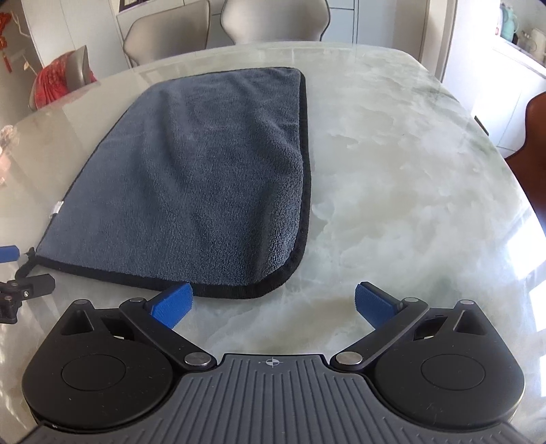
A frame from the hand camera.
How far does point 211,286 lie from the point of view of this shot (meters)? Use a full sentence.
In this image, the depth of point 211,286 is roughly 0.159 meters.

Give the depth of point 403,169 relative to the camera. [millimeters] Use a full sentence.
Point 403,169 appears at a camera distance of 215 millimeters.

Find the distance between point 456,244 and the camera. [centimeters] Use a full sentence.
From the viewpoint of this photo, point 456,244 is 16.6 centimeters away.

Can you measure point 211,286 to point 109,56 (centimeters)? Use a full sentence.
In the real scene, point 211,286 and point 109,56 are separated by 166.0 centimeters, point to point.

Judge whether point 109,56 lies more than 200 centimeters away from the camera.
no

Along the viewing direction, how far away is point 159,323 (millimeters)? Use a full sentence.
The camera is separated from point 159,323 by 74 millimeters.

